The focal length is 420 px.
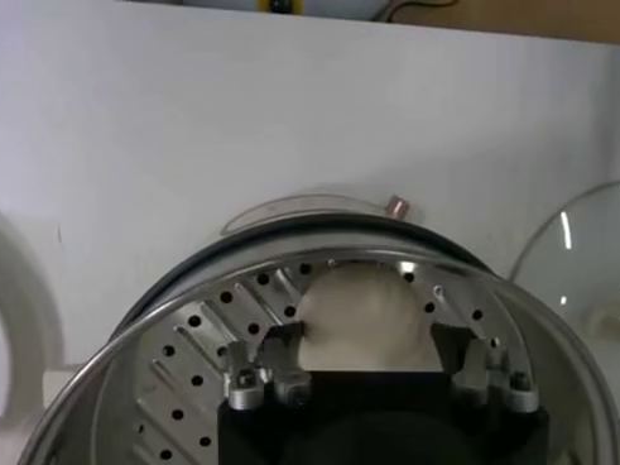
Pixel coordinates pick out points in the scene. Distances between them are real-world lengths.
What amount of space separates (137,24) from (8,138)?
13.6 cm

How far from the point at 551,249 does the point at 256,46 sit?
0.35 metres

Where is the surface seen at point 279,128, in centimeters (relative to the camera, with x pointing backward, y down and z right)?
(-37.0, -9.0, -2.5)

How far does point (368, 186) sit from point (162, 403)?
24.1cm

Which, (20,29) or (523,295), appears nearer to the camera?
(523,295)

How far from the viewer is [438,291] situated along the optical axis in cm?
25.0

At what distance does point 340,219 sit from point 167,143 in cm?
21.9

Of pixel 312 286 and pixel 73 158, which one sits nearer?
pixel 312 286

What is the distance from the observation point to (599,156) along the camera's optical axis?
399mm

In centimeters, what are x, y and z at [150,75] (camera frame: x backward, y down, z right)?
(-35.3, -12.7, -12.8)

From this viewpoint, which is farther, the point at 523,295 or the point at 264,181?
the point at 264,181

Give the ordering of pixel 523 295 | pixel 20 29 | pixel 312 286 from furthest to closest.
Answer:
1. pixel 20 29
2. pixel 312 286
3. pixel 523 295

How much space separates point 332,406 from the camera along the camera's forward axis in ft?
0.48

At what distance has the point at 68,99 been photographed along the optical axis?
352mm

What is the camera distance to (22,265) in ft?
1.23

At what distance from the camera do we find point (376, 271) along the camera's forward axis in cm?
24.2

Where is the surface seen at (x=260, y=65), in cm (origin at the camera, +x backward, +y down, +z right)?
(-35.9, -14.1, -4.0)

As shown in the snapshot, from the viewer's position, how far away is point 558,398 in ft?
0.77

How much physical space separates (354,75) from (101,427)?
0.32 metres

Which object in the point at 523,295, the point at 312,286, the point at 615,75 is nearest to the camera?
the point at 523,295

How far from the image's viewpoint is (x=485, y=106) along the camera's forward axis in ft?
1.25

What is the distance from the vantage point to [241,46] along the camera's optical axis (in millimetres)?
355

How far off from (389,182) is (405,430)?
284 millimetres
